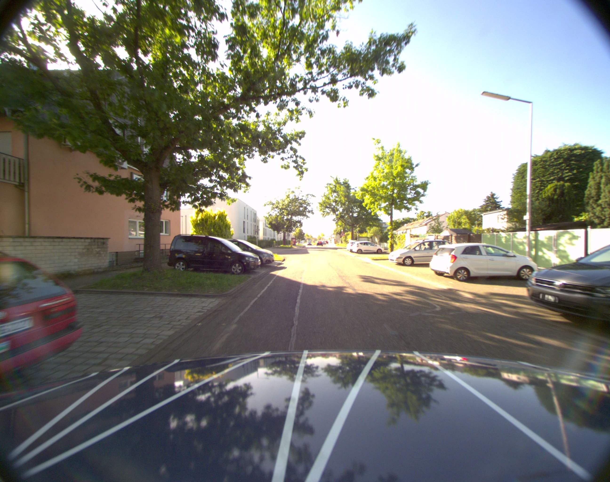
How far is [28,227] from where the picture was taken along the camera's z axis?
29.5 ft

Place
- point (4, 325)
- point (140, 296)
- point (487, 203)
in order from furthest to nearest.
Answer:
1. point (487, 203)
2. point (140, 296)
3. point (4, 325)

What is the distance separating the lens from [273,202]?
179ft

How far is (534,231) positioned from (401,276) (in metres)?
8.20

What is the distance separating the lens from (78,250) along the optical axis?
820cm

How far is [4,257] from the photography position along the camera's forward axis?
6.17 metres

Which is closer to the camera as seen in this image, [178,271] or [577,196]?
[178,271]

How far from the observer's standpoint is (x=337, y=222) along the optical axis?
3745 cm

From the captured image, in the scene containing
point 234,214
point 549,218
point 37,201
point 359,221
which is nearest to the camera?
point 37,201

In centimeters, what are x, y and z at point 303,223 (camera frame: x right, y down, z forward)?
(-74, -479, 5156)

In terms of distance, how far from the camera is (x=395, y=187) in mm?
17373

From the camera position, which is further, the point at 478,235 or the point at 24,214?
the point at 478,235

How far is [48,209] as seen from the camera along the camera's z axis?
31.6 ft

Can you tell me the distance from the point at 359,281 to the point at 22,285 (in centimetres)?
836

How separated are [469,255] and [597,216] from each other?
5730 mm

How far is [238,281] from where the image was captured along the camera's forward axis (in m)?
8.56

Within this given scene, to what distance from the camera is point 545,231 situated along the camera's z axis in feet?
36.3

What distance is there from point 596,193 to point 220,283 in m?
15.7

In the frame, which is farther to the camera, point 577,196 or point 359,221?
point 359,221

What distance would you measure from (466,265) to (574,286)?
4379mm

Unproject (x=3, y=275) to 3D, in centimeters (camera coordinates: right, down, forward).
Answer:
(-324, 34, 229)

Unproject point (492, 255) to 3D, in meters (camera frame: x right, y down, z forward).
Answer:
(7.93, 0.52, 9.12)

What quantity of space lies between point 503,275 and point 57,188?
1968 cm
